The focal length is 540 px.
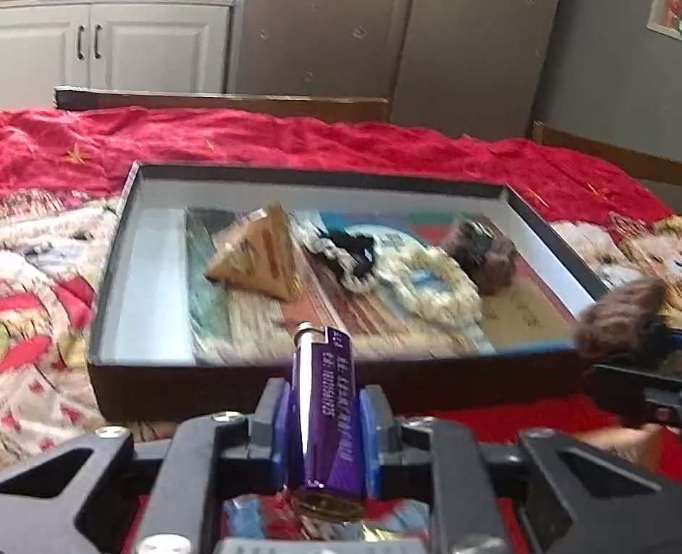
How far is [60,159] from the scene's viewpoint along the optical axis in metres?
0.440

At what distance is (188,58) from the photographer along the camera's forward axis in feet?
5.199

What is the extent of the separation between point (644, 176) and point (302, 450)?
97.3 centimetres

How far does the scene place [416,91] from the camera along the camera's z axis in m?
1.445

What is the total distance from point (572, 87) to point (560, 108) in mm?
82

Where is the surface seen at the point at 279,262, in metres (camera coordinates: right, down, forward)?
(-0.037, -0.009, 0.325)

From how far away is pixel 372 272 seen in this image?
1.150 ft

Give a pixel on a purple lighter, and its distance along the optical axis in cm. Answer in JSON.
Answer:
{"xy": [325, 413], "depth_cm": 12.6}

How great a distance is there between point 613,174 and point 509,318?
44.3 centimetres

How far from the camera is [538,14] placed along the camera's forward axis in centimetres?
138.6

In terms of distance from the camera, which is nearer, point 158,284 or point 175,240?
point 158,284

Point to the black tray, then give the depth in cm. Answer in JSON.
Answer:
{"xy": [214, 387], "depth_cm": 23.5}

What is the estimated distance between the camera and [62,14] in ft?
4.584

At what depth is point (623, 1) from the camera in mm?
1199

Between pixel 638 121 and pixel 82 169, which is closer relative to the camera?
pixel 82 169

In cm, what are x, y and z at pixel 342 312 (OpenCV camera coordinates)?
(0.1, 2.2, 33.0)

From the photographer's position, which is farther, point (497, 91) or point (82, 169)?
point (497, 91)

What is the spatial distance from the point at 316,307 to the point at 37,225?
0.223m

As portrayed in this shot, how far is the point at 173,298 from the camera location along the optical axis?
31.3 centimetres
